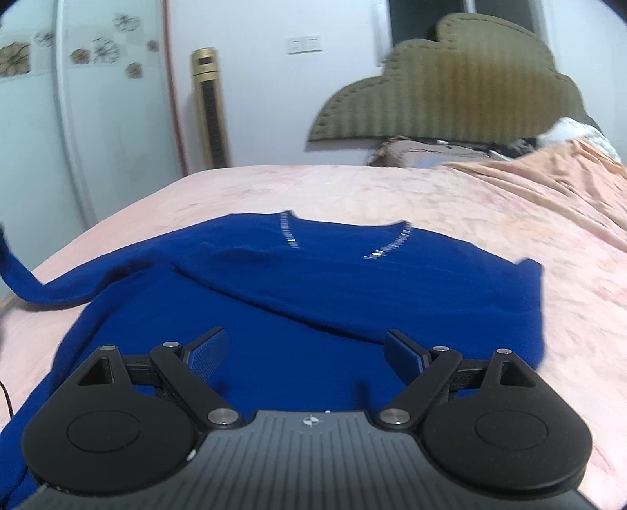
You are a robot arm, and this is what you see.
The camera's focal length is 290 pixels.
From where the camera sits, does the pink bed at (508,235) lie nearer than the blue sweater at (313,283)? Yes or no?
no
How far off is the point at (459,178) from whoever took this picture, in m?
about 0.592 metres
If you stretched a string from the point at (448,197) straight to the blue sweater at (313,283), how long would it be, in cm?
about 35.7 centimetres
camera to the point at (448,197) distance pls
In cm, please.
about 49.0 centimetres
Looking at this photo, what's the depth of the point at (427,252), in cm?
about 32.2 centimetres
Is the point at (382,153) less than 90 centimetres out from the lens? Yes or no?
no
